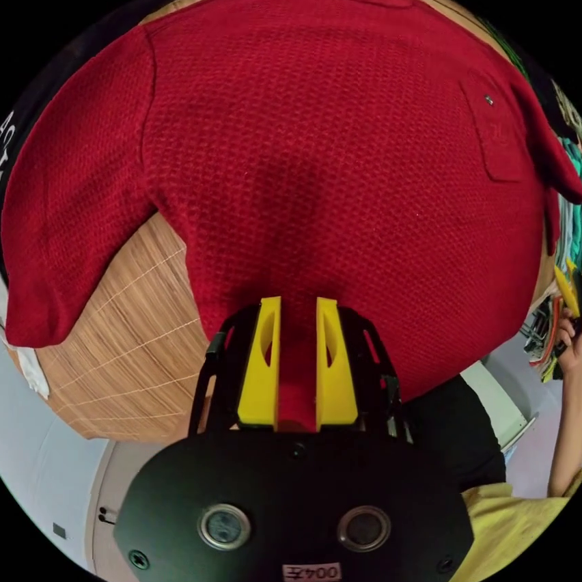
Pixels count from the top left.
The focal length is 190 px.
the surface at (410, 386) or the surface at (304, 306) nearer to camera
the surface at (304, 306)
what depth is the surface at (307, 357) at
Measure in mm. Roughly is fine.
about 259 millimetres
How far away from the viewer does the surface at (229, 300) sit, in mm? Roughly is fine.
about 212 millimetres
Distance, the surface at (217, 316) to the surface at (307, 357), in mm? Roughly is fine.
about 134 millimetres
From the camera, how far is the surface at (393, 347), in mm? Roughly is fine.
about 264 millimetres
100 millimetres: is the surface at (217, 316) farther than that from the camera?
yes
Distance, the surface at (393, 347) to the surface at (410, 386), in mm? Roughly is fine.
about 142 millimetres
